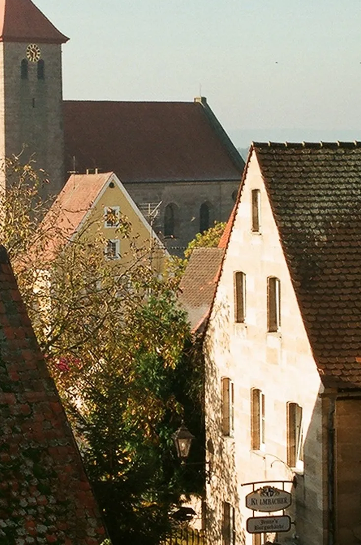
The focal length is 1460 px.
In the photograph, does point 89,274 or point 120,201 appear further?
point 120,201

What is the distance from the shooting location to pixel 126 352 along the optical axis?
102ft

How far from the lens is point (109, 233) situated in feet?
223

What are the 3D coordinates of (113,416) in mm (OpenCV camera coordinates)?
(-1132, 2448, 24669)

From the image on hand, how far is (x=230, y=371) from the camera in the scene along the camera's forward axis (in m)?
28.8

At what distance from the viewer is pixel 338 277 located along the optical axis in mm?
24847

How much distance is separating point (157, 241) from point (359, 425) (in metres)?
22.4

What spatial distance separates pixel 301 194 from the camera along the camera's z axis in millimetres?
25700

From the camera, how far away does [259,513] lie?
82.2 ft

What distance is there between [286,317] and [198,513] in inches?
473

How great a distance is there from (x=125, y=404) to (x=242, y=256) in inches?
165

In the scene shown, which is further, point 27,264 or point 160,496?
point 27,264

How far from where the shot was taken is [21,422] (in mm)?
18424

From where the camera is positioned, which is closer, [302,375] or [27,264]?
[302,375]

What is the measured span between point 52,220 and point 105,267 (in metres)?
1.70

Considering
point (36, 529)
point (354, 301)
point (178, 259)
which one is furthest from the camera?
point (178, 259)

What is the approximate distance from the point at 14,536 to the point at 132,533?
19.1 feet

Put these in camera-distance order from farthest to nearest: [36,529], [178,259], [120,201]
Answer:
[120,201] → [178,259] → [36,529]

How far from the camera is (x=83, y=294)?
102 feet

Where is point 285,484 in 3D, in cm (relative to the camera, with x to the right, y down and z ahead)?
(187, 374, 2570)

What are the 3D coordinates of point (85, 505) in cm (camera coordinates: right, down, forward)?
(-117, 288, 1789)

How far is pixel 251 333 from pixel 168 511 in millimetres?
4259

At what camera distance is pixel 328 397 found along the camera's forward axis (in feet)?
77.8
